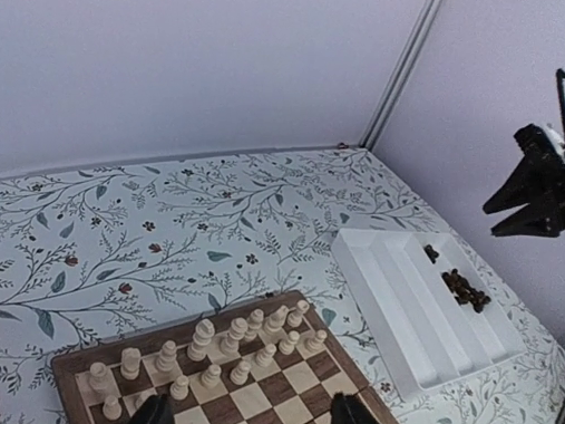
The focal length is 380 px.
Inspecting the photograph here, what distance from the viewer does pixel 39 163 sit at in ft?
1.589

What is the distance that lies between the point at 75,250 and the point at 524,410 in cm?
66.0

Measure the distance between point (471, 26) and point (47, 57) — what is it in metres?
0.805

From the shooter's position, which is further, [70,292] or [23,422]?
[70,292]

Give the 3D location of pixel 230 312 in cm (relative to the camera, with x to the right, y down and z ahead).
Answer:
(-5.5, 10.7, 39.0)

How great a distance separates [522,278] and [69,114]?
2.913 ft

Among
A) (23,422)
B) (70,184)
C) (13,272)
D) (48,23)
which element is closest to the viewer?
(23,422)

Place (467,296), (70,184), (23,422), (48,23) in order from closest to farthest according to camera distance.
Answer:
(23,422) → (48,23) → (70,184) → (467,296)

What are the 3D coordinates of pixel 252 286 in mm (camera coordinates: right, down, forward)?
(-37, 91, 461)

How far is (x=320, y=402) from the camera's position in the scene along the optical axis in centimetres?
34.0

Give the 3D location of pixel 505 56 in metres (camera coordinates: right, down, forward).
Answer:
(0.468, -0.321, 0.657)

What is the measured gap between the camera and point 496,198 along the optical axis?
0.371 metres

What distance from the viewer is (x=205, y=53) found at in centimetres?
54.2

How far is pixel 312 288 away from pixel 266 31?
1.348ft

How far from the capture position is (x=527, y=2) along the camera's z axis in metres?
0.588

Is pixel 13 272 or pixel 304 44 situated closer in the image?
pixel 13 272

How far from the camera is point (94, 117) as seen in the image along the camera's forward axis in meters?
0.499

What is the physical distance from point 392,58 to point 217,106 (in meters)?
0.447

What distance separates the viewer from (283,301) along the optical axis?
1.397 feet

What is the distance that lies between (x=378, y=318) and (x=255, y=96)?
1.415ft

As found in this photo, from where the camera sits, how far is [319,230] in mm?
596

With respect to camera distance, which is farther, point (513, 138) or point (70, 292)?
point (513, 138)

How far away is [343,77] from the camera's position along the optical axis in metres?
0.766
